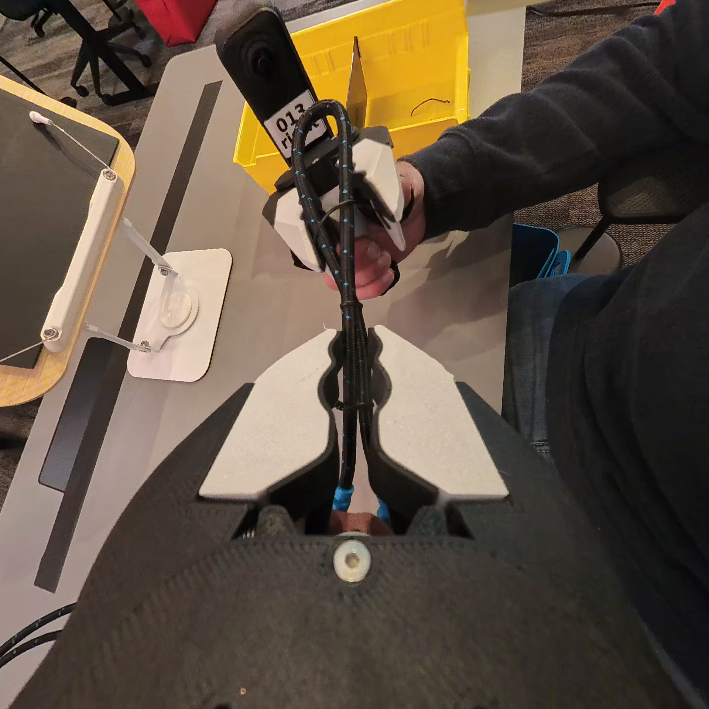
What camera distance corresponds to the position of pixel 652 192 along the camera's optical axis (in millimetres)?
273

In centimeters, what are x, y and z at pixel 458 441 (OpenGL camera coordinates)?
(2.6, -2.2, -7.4)

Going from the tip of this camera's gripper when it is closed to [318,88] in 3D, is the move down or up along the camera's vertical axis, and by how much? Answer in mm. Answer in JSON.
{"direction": "up", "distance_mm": 418}

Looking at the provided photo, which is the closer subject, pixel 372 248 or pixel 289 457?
pixel 289 457

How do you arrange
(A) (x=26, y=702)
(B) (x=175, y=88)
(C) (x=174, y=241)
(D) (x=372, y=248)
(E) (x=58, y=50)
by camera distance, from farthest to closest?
(E) (x=58, y=50)
(B) (x=175, y=88)
(C) (x=174, y=241)
(D) (x=372, y=248)
(A) (x=26, y=702)

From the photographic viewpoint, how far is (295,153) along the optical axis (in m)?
0.14

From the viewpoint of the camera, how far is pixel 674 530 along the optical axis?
22.3 cm

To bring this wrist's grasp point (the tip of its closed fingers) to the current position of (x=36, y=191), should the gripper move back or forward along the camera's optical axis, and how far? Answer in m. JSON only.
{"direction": "forward", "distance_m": 0.172}

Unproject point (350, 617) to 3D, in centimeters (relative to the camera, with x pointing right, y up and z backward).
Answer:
(-0.1, -3.8, -4.3)

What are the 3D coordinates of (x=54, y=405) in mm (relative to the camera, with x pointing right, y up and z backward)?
(-535, -91, -531)

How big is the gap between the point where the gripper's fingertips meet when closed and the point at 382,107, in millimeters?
508

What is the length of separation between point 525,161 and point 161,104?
0.81 meters

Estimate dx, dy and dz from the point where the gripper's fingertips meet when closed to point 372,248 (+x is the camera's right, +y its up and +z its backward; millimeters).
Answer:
(13, 70, -84)

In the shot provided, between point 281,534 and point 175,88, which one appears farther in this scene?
point 175,88

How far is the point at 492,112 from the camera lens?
0.866 feet

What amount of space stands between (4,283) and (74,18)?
2546 millimetres

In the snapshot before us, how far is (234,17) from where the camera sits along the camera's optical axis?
176mm

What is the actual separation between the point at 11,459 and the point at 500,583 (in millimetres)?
2380

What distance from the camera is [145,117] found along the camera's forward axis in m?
1.96

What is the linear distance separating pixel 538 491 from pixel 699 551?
282mm

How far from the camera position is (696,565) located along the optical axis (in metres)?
0.22

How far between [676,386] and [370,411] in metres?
0.22

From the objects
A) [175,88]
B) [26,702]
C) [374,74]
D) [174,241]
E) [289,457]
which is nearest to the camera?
[26,702]

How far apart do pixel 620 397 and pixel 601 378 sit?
26 mm

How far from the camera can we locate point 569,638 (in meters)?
0.04

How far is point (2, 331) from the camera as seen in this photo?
0.29m

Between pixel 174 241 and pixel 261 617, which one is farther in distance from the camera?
pixel 174 241
